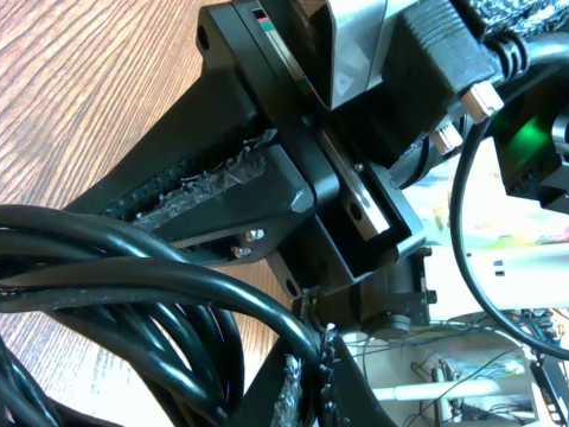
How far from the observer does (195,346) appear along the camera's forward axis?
0.093 metres

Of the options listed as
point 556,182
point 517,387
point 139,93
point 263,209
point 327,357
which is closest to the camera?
point 327,357

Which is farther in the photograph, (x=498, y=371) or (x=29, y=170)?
(x=498, y=371)

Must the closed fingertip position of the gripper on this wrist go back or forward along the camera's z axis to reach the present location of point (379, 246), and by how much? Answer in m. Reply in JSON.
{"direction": "forward", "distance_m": 0.022}

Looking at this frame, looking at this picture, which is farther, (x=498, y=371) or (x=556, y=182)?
(x=498, y=371)

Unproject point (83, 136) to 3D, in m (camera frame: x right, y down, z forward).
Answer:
(-0.177, -0.068, 0.356)

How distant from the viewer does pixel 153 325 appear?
9.1cm

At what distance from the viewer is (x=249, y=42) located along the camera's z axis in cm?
11.5

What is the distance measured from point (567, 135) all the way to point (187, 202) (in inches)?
6.11

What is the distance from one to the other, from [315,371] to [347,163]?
6.1 centimetres

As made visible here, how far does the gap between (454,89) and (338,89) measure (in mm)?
25

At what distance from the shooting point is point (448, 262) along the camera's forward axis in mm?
355

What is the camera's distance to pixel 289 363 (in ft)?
0.243

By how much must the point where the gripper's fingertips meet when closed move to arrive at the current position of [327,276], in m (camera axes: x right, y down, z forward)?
(0.009, -0.011, 0.043)

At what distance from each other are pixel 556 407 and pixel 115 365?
126.3cm

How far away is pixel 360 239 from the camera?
0.122m

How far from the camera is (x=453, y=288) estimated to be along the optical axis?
34.4cm

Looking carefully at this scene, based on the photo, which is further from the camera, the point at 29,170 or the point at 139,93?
the point at 139,93

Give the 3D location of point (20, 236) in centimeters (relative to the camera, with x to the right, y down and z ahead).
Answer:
(-5.7, 0.5, 8.8)

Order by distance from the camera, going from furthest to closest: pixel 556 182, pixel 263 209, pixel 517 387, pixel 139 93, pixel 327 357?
1. pixel 517 387
2. pixel 139 93
3. pixel 556 182
4. pixel 263 209
5. pixel 327 357

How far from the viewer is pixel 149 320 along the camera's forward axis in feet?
0.298

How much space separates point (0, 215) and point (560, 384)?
4.874 ft

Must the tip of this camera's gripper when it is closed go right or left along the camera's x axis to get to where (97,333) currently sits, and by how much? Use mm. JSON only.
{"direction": "left", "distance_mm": 48}

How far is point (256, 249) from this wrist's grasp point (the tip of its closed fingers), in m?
0.045

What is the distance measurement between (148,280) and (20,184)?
290mm

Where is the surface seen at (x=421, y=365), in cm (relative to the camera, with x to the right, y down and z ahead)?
(80.2, 89.1, 218.5)

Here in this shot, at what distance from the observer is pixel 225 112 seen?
0.110 meters
